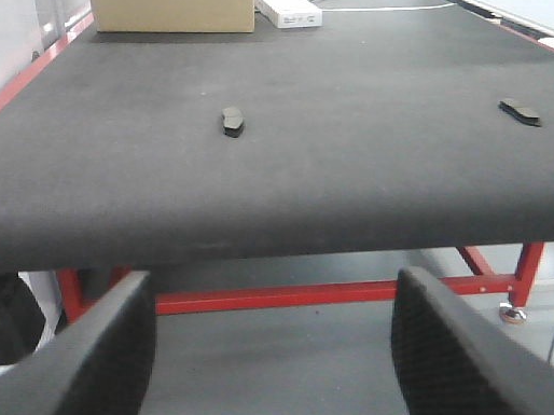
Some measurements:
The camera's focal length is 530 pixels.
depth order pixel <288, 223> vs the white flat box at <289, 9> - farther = the white flat box at <289, 9>
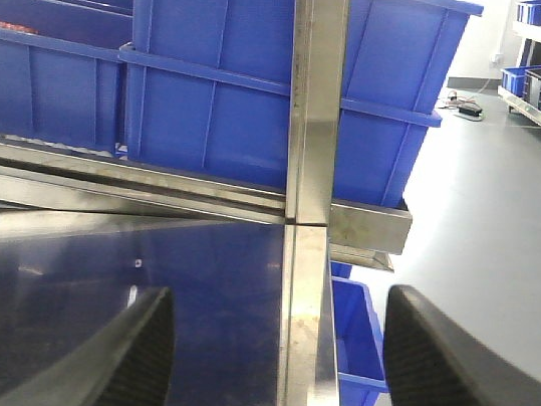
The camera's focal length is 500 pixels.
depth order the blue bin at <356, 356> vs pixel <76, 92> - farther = the blue bin at <356, 356>
